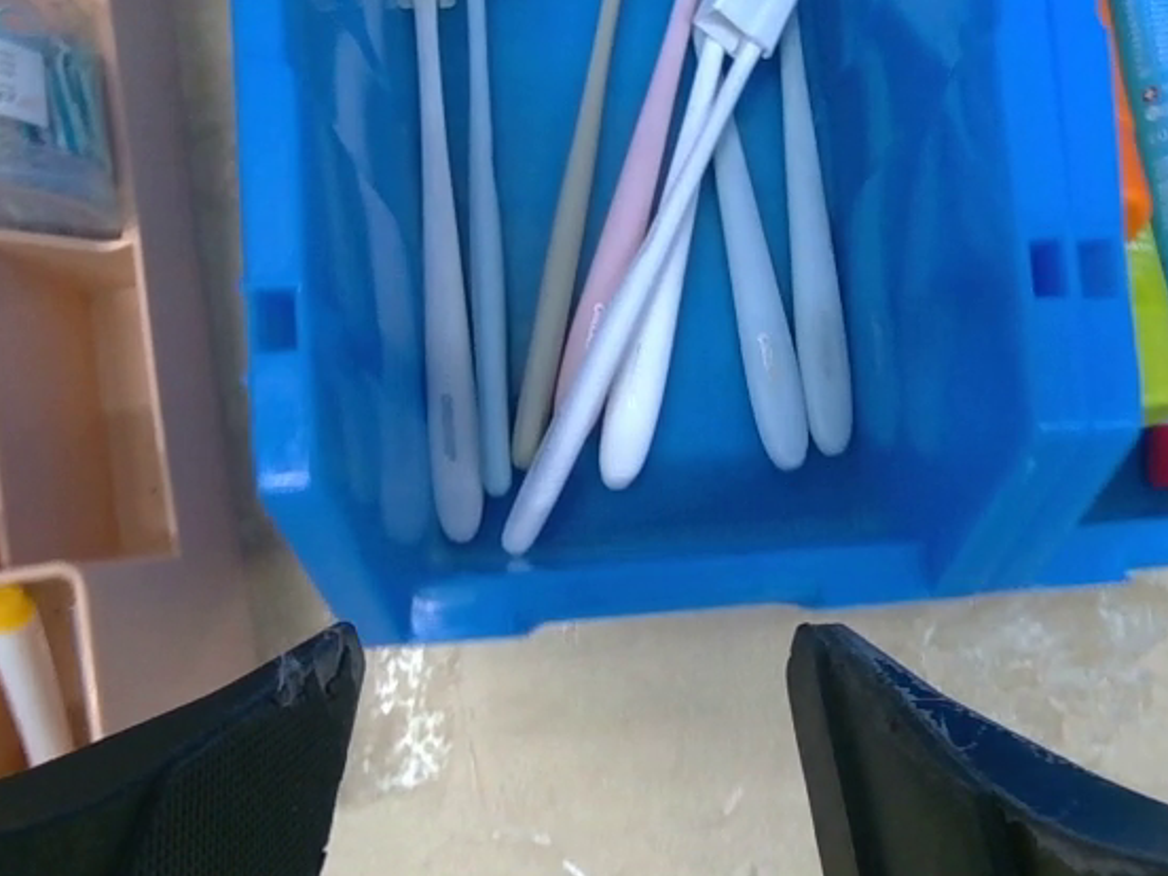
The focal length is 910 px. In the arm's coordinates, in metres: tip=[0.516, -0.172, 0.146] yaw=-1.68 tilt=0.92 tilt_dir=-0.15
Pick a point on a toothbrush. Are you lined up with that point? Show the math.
Toothbrush: pixel (439, 314)
Where the gripper would land if lowered vertically: (590, 620)
Error right in the picture ≈ -0.043 m
Error up in the picture ≈ 0.085 m
Picture right, in the arm's axes = (cos(yaw), sin(yaw)) = (cos(-1.68), sin(-1.68)) = (-0.109, -0.994)
Picture up, in the arm's axes = (-sin(yaw), cos(yaw)) = (0.994, -0.109)
Move = error right × picture right + error up × picture up = -0.043 × (-0.109, -0.994) + 0.085 × (0.994, -0.109) = (0.089, 0.033) m
Target = tip + move = (0.516, -0.172) + (0.089, 0.033) = (0.605, -0.139) m
Length of the move = √(0.089² + 0.033²) = 0.095 m
Lined up (within 0.02 m)? 0.095 ≥ 0.02, so no
